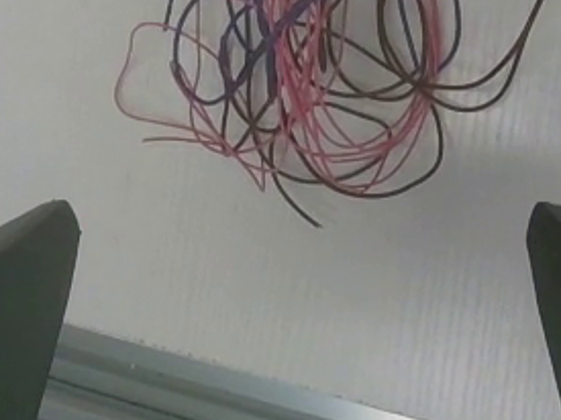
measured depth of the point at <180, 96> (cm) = 36.3
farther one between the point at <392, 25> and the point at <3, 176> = point at <3, 176>
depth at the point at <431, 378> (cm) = 34.2
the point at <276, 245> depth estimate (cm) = 35.6
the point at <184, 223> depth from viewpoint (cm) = 36.9
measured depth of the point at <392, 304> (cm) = 34.3
